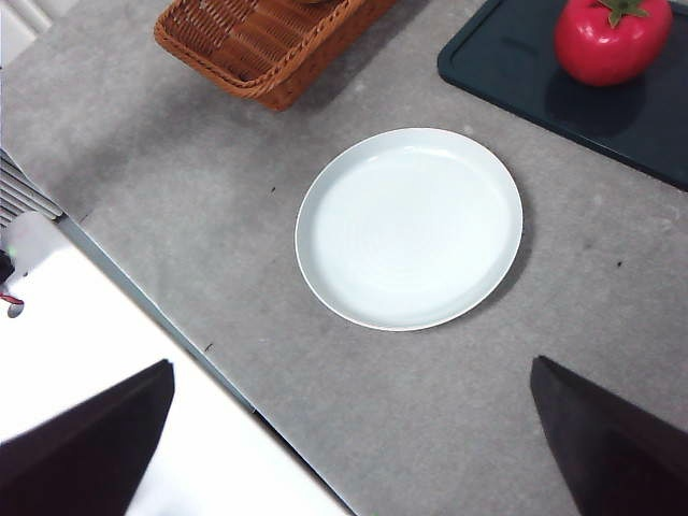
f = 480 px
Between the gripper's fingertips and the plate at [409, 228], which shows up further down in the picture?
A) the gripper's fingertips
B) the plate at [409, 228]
A) the gripper's fingertips
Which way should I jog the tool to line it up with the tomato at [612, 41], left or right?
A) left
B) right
B) right
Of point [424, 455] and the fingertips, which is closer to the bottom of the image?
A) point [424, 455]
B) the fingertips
A) point [424, 455]
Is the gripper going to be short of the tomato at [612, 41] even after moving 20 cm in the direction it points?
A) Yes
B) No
A) Yes
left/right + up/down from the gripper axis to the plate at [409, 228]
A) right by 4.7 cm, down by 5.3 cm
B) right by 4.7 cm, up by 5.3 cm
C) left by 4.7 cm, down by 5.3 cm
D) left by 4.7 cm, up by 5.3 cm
A) right by 4.7 cm, down by 5.3 cm
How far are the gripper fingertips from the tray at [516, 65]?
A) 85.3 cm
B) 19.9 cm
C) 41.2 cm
C) 41.2 cm
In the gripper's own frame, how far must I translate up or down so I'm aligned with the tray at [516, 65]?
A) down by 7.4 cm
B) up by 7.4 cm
B) up by 7.4 cm
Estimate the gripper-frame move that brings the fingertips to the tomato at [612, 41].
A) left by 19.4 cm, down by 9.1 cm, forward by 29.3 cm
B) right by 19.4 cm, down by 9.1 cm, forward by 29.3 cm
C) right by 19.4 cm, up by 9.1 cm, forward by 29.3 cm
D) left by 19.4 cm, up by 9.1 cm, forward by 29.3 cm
C) right by 19.4 cm, up by 9.1 cm, forward by 29.3 cm
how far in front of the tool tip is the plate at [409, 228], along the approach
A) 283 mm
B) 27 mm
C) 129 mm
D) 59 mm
A) 283 mm
